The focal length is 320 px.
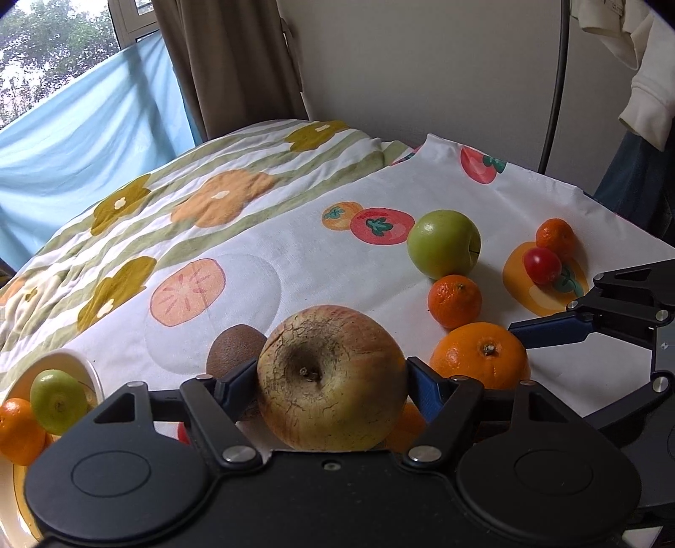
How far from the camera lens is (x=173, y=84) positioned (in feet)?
3.53

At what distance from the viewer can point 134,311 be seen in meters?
0.27

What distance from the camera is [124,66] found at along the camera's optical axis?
0.88m

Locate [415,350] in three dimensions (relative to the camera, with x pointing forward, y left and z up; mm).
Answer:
(199, -54, -37)

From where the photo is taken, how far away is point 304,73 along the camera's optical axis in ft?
3.74

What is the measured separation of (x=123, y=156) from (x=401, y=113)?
1.21 metres

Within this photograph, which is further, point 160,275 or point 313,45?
point 313,45

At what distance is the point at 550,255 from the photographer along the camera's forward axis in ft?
0.67

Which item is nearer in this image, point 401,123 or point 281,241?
point 281,241

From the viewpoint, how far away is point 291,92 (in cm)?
123.1

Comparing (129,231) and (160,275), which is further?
(129,231)

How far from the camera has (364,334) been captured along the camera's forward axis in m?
0.13

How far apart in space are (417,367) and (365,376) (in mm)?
23

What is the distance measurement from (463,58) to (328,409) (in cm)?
88.7

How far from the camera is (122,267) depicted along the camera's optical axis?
2.067ft

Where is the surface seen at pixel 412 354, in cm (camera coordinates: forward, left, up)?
(19.7, -5.2, -4.0)

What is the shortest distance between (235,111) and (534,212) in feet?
4.44

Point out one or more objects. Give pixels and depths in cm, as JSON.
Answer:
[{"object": "bowl", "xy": [91, 373], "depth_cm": 17.7}, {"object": "big wrinkled apple", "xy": [332, 376], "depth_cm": 12.0}, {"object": "blue drape", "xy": [85, 139], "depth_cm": 94.8}, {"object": "kiwi", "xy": [233, 348], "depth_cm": 17.8}]
